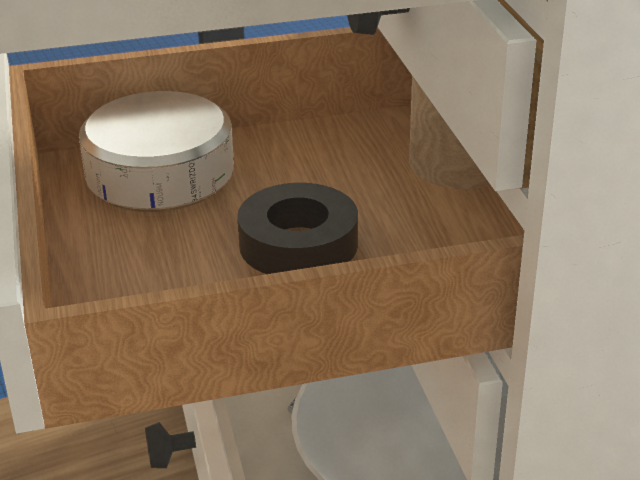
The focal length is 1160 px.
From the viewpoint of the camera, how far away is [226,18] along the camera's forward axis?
41.8cm

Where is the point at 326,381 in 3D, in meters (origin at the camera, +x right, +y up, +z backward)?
(0.004, -0.090, -0.743)

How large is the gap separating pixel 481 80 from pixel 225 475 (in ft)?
0.865

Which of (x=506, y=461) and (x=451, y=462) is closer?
(x=506, y=461)

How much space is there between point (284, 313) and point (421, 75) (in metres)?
0.145

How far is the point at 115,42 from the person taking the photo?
9.688 ft

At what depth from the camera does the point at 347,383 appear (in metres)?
0.752

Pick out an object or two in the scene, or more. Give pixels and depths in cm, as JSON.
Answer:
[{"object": "can", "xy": [157, 151], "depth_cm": 62.3}]

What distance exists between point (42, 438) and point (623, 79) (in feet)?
1.581

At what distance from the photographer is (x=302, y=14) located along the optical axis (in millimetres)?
424

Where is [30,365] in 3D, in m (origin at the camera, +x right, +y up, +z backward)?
(-0.119, -0.052, -0.478)

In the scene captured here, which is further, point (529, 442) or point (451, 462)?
point (451, 462)

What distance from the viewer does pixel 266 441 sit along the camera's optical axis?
73.7cm

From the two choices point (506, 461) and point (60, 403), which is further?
point (506, 461)

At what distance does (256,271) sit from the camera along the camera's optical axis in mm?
590

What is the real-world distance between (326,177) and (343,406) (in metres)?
0.162

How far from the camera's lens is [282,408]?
2.501 feet

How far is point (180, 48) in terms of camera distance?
0.685 m
